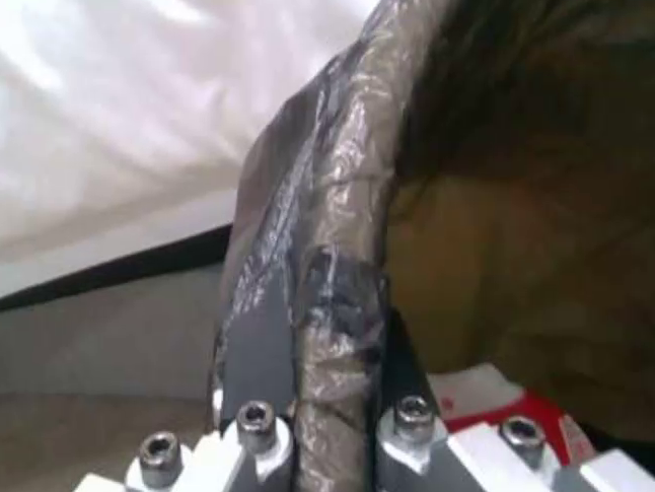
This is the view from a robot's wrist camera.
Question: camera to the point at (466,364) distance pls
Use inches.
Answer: 11.3 inches

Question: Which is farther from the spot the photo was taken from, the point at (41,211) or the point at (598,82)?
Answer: the point at (41,211)

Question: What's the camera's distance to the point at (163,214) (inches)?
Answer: 18.2 inches

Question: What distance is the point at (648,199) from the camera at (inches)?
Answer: 8.9 inches

